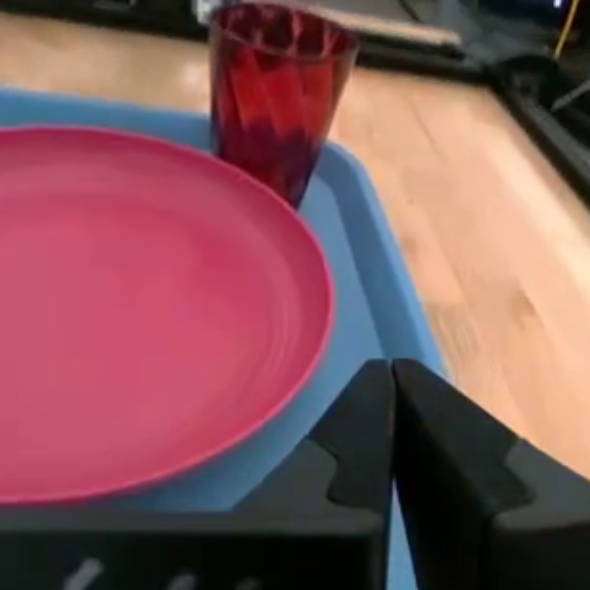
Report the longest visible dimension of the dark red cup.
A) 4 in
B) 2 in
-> A)
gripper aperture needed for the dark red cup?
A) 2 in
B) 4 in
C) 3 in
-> C)
